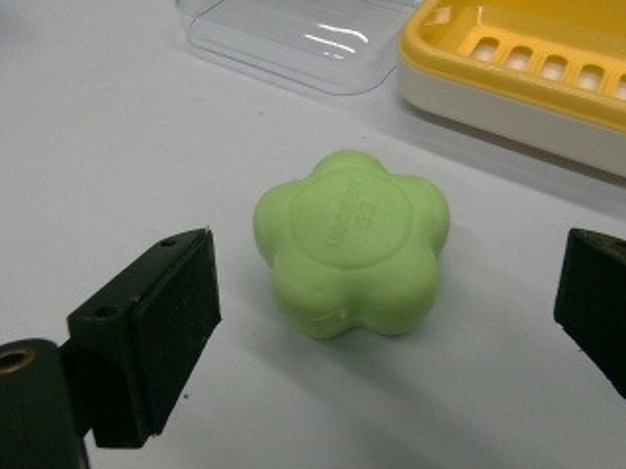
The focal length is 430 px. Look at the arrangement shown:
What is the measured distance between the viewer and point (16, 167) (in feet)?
0.687

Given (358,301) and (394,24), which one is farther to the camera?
(394,24)

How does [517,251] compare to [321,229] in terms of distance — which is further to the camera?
[517,251]

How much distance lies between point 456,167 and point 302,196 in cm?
8.2

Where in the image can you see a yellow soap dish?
[572, 75]

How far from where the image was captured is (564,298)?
93 millimetres

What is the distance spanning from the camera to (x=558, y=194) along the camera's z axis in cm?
16.8

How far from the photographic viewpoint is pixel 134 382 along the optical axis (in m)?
0.069

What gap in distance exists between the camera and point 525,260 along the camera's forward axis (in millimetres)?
154

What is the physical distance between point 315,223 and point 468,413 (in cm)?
7.6

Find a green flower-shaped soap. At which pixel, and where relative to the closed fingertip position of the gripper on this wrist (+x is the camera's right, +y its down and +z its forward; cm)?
[355, 241], offset (-0.6, -0.7, 1.4)

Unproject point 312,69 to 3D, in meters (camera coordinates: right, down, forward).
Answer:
(0.000, -0.089, 0.229)

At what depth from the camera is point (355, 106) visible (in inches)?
8.25

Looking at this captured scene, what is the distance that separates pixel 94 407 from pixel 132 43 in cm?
24.6

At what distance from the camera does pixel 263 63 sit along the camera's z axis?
0.236 metres

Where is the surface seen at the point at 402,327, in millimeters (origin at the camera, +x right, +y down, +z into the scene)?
(27, 28, 127)

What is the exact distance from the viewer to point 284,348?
146 mm

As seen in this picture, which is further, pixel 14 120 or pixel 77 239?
pixel 14 120

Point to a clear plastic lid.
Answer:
[294, 38]

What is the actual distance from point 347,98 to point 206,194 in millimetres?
85
